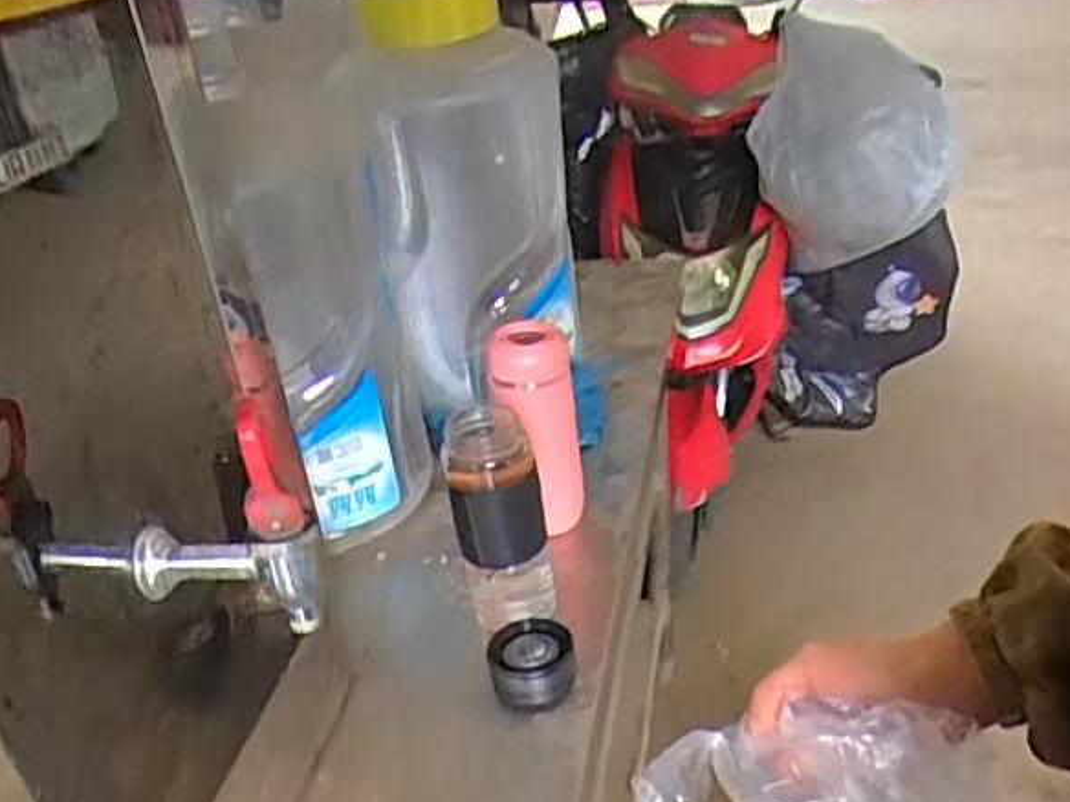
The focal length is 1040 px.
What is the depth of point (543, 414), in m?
0.930
